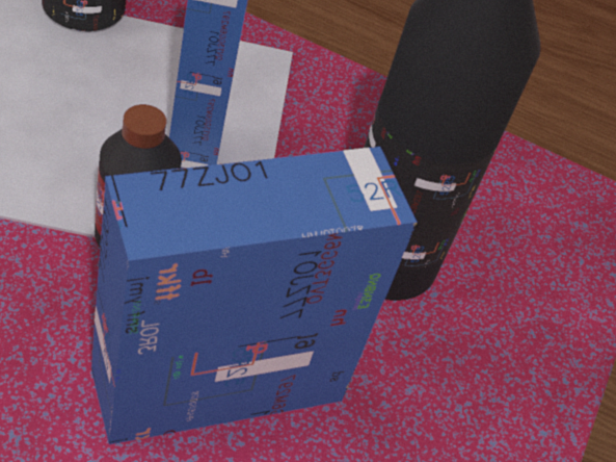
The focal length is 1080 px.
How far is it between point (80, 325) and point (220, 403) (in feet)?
0.417

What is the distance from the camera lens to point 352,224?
0.612 metres

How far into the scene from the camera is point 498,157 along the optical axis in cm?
97.1

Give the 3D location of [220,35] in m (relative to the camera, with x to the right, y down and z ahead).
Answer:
(-0.063, -0.140, 0.777)

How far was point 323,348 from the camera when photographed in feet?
2.310

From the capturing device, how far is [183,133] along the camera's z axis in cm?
85.3

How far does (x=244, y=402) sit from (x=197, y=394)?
0.135 ft

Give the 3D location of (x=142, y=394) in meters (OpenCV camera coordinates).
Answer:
(-0.104, 0.103, 0.678)

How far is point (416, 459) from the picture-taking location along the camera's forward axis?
75.5 centimetres

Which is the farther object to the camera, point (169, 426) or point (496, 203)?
point (496, 203)

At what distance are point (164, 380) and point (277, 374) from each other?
3.16 inches

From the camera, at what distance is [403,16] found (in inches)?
95.74

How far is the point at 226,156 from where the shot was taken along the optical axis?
2.963 feet

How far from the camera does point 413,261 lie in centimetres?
80.6

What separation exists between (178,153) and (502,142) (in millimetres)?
345

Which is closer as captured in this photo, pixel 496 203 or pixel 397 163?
pixel 397 163
